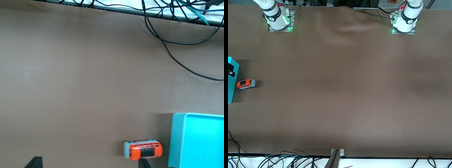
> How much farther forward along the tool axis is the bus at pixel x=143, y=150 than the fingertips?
Roughly 12.6 inches ahead of the tips.
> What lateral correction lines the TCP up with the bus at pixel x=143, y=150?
Probably 5.5 inches right.
